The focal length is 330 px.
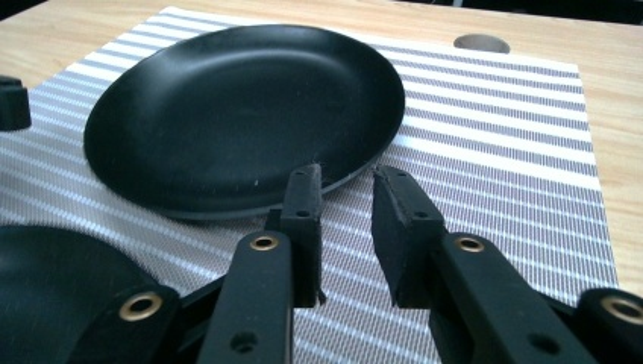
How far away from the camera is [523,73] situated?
0.276 meters

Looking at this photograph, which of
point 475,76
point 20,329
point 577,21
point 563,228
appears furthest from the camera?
point 577,21

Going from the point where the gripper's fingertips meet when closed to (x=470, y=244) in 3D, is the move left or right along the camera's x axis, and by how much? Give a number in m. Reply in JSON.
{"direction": "right", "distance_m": 0.024}

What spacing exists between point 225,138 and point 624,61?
1.113ft

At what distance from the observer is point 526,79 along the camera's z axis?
0.271 meters

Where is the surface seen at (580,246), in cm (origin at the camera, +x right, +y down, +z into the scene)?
(13.5, 3.4, 17.0)

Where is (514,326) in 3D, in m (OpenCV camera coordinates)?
(0.029, 0.022, 0.049)

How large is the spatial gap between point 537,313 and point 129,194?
0.183 meters

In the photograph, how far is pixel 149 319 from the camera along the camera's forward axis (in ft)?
0.177

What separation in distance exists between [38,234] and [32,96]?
0.704 feet

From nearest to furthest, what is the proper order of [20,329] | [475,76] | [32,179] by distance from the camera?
[20,329] → [32,179] → [475,76]

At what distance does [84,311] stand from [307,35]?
0.817ft

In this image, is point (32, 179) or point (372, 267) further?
point (32, 179)

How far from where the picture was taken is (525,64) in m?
0.286

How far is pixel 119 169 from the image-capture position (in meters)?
0.195

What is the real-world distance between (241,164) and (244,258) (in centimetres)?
15.0

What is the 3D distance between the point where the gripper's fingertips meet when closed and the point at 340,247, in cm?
7.0

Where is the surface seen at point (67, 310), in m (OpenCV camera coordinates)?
(-0.107, 0.054, 0.138)

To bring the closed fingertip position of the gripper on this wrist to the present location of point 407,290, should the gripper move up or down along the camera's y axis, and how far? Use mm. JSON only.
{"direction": "down", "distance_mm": 19}

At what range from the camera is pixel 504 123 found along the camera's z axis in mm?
235

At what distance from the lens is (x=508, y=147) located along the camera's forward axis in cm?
21.9

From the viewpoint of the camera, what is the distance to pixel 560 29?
1.072 feet

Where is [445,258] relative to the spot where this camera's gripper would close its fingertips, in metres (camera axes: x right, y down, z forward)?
(0.017, 0.009, -0.044)

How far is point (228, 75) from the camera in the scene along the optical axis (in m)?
0.277

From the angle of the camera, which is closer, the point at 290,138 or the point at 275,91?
the point at 290,138

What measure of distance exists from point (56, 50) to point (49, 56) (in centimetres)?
1.2

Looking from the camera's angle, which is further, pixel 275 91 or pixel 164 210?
pixel 275 91
